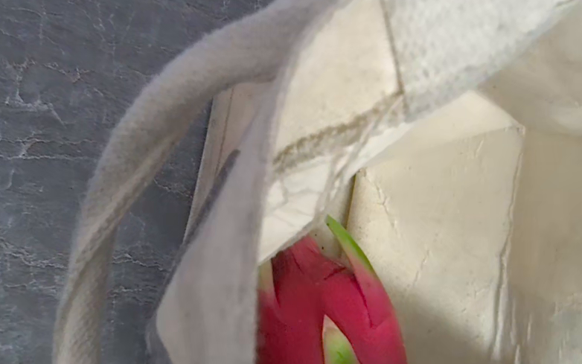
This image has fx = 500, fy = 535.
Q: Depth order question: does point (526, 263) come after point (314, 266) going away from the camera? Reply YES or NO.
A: YES
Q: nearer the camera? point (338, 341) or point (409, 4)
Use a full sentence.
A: Of point (338, 341) and point (409, 4), the lower depth value goes to point (409, 4).
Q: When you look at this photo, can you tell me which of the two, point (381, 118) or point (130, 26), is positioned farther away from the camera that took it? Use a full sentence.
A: Comparing how far point (381, 118) and point (130, 26) are from the camera, the farther is point (130, 26).
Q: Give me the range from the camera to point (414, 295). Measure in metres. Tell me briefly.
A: The z-distance from the camera to point (414, 295) is 0.352 m.
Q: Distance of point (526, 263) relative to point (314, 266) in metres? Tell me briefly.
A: The Euclidean distance from point (314, 266) to point (526, 263) measures 0.140 m.
